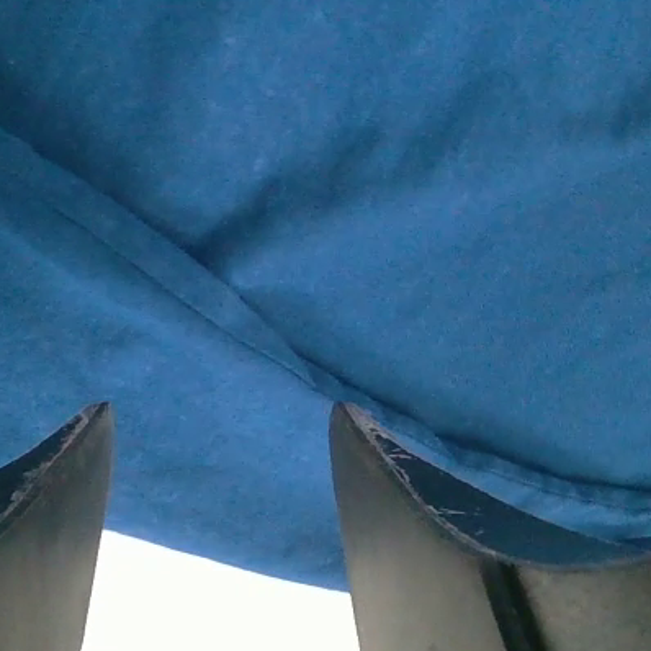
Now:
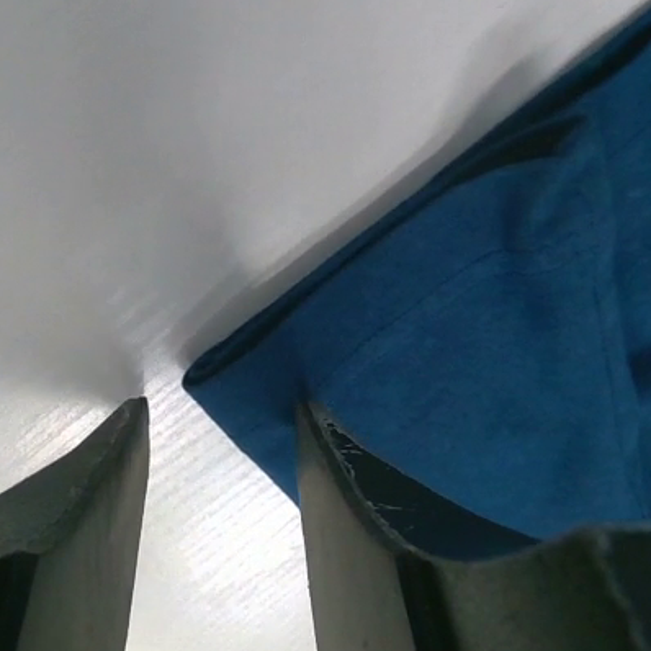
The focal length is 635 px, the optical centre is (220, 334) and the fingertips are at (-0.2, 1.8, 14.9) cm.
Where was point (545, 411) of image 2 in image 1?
[128, 320]
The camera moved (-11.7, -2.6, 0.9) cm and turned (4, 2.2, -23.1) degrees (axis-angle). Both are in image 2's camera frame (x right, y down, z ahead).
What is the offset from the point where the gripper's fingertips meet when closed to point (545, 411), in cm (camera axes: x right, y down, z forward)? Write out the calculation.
Match in image 1: (128, 320)
Lens distortion: small
With the camera's turn undone = (128, 320) rotated by (-4, -2.2, 23.1) degrees = (108, 323)
Disparity in x = 108 - 545 = -437 px
Pixels from centre = 108 - 220 = -112 px
Depth = (focal length · move right - pixels from centre · move ahead) / disparity = (635 · (-11.7) - (-112) · 0.9) / (-437) = (-7429.5 - (-100.8)) / (-437) = -7328.7 / (-437) = 16.8 cm
Right of the camera ≈ 8.8 cm
Down from the camera ≈ 2.1 cm
From the fingertips = (right, down, depth) - fingertips = (8.8, 2.1, 16.8) - (-0.2, 1.8, 14.9) = (9.0, 0.3, 1.9) cm
Between the fingers? no
